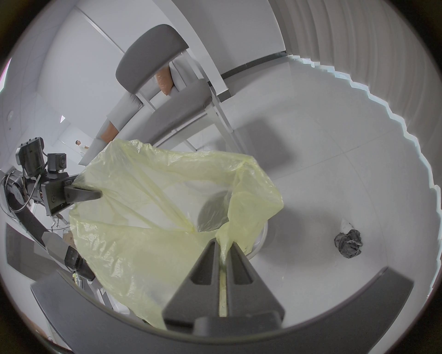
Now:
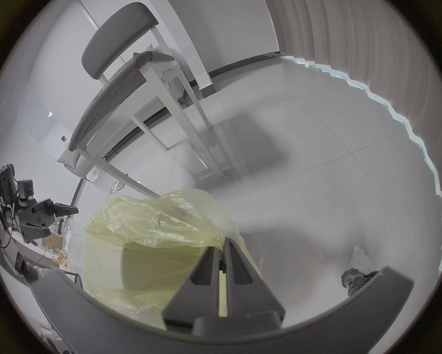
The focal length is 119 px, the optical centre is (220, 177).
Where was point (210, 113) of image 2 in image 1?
[229, 118]
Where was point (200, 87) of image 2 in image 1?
[217, 93]
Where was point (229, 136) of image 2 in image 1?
[250, 139]
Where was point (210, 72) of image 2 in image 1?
[222, 75]
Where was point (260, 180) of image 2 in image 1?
[275, 174]
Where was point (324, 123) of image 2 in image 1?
[324, 128]
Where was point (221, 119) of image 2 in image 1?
[241, 124]
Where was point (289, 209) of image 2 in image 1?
[296, 193]
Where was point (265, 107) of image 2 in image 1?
[277, 113]
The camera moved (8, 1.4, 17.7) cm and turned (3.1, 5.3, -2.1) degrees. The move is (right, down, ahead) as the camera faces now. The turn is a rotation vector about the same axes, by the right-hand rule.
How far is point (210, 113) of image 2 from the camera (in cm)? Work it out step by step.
Match in image 1: (229, 118)
Lens distortion: too large to triangulate
Estimated depth: about 79.3 cm
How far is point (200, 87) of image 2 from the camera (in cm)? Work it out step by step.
Match in image 1: (217, 93)
Lens distortion: too large to triangulate
Estimated depth: about 94.0 cm
